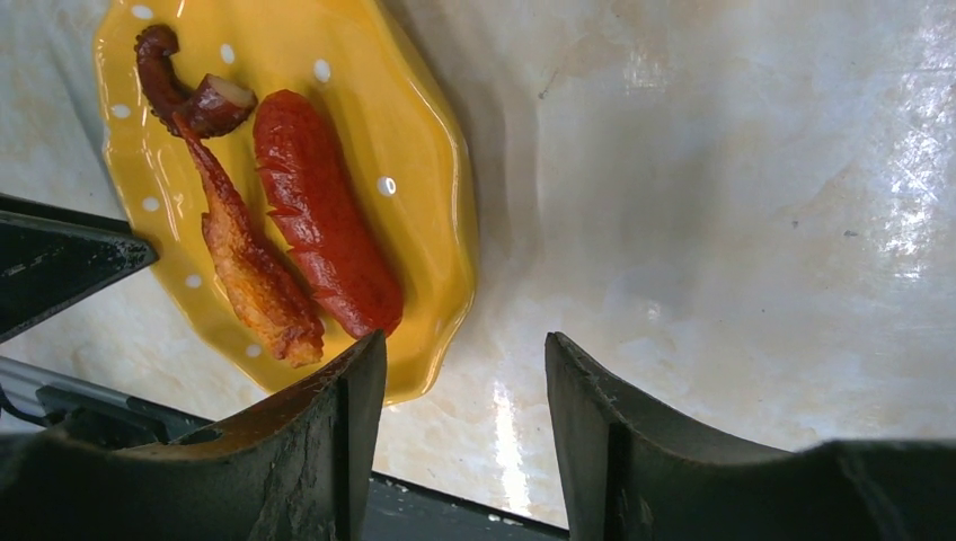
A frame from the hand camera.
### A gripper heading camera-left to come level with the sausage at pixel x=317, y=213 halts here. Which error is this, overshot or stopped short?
Stopped short

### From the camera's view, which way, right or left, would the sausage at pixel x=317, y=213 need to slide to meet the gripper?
Right

